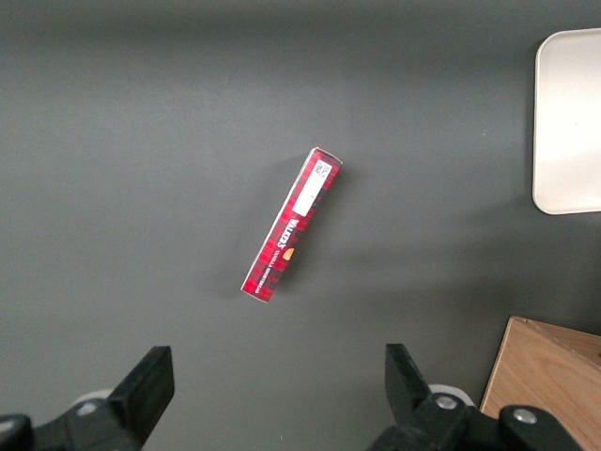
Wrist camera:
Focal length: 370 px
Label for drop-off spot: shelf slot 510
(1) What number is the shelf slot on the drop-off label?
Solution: The shelf slot number is 510.
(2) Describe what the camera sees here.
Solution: A slim red plaid box with a white label lies at an angle on a plain dark grey surface. A pale, rounded-corner object is partly visible at the upper right, and a wooden object sits at the lower right. Two black gripper fingers reach in from the bottom edge.
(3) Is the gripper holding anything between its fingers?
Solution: No, it's empty.
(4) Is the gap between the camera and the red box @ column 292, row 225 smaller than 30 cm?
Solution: nope
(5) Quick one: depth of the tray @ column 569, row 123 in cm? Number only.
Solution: 53.5
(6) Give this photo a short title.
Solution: Red plaid box on grey surface
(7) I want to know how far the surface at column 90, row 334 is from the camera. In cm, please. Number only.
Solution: 57.5
